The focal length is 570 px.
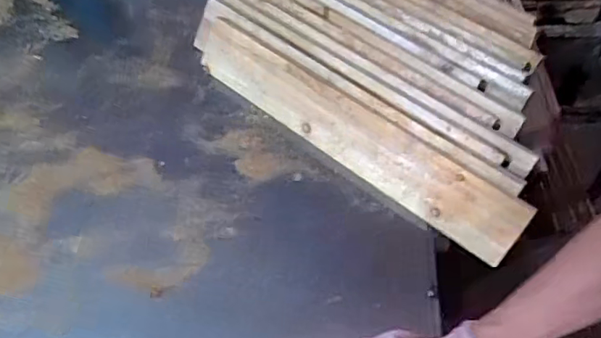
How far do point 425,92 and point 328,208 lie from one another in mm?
191

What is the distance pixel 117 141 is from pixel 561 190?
901 mm

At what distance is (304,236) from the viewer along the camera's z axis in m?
0.678

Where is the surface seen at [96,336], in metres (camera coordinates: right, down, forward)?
(-0.220, 0.181, 0.612)

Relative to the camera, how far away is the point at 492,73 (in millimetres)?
713

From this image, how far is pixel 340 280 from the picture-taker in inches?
25.50

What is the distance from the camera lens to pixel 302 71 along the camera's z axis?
741 millimetres

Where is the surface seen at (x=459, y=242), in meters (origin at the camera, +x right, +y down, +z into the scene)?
(0.182, 0.084, 0.646)

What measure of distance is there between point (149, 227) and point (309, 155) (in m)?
0.220

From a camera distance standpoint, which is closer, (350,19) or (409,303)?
(409,303)

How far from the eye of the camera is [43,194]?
706 millimetres

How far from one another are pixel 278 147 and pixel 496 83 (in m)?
0.290

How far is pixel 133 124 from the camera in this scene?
0.774 metres

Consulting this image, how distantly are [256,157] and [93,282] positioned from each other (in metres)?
0.249

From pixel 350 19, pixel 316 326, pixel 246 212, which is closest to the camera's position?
pixel 316 326

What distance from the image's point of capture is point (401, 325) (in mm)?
620

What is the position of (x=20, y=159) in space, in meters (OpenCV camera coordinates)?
(-0.369, -0.013, 0.748)

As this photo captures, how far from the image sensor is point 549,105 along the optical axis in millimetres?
952

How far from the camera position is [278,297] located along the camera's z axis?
25.15 inches

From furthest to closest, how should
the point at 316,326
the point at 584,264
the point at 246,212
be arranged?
the point at 246,212
the point at 316,326
the point at 584,264

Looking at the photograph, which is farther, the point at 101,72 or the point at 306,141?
the point at 101,72

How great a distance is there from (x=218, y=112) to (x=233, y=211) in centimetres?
16.5

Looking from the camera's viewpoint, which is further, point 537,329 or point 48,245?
point 48,245
